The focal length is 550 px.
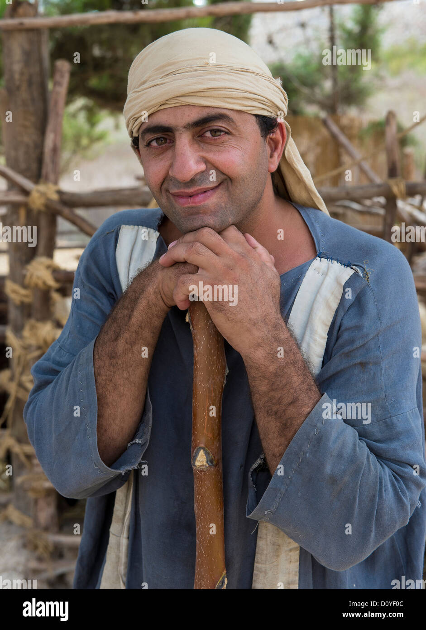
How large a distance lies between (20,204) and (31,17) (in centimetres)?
104

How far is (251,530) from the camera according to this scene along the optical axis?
1468mm

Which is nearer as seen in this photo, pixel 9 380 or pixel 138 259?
pixel 138 259

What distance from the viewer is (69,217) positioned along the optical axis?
126 inches

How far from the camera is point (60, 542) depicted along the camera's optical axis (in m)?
3.54

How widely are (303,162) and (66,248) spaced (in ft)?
12.9

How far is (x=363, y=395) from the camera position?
4.14 feet

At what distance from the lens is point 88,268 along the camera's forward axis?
162 cm

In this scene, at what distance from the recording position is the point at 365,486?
3.86ft

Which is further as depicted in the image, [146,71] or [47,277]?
[47,277]

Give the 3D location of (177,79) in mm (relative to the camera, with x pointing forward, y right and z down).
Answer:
(1287, -84, -555)

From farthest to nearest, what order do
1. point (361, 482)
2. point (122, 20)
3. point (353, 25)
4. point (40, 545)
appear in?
1. point (353, 25)
2. point (40, 545)
3. point (122, 20)
4. point (361, 482)

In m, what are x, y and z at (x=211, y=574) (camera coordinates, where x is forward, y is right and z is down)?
(1.30, 0.00, 0.62)

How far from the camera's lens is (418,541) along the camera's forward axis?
58.6 inches

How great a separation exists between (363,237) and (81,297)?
809 millimetres

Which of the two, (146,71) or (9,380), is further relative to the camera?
(9,380)

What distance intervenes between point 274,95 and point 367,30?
958cm

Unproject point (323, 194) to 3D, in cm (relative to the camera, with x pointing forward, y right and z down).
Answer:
(318, 64, -70)

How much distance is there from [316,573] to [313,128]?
8367mm

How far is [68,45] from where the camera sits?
16.3 ft

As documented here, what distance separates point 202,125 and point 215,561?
104 cm

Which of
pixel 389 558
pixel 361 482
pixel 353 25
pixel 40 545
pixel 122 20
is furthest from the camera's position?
pixel 353 25

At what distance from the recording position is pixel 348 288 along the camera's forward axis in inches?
52.9
